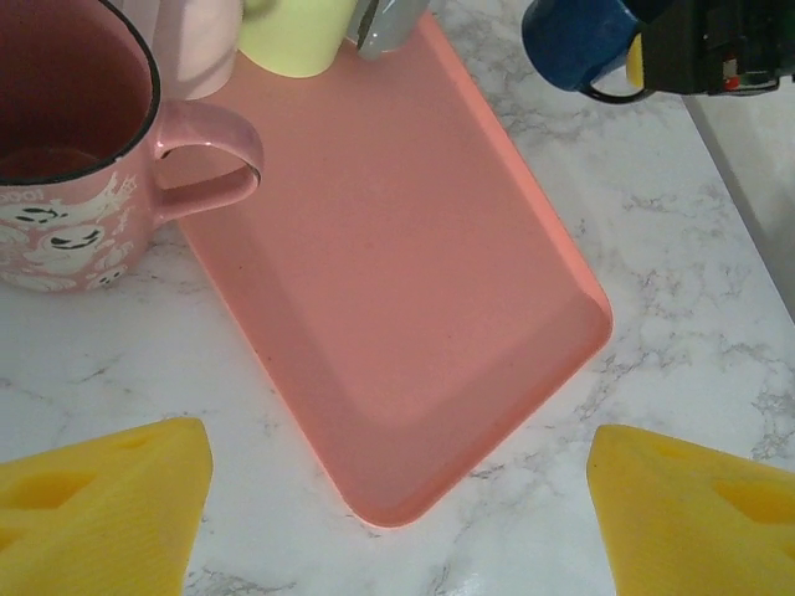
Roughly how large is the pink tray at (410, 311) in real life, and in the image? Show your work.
Actual size ≈ 28.8 cm
Edges: (282, 79), (500, 441)
Apparent size = √((500 − 282)² + (441 − 79)²) = 423 px
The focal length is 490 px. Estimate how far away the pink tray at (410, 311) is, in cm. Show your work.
Depth = focal length × actual size / apparent size = 490 × 28.8 / 423 = 33.4 cm
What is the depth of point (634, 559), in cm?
7.8
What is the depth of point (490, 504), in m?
0.311
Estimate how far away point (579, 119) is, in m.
0.480
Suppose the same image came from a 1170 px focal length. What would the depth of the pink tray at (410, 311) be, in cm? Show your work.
Depth = focal length × actual size / apparent size = 1170 × 28.8 / 423 = 79.7 cm
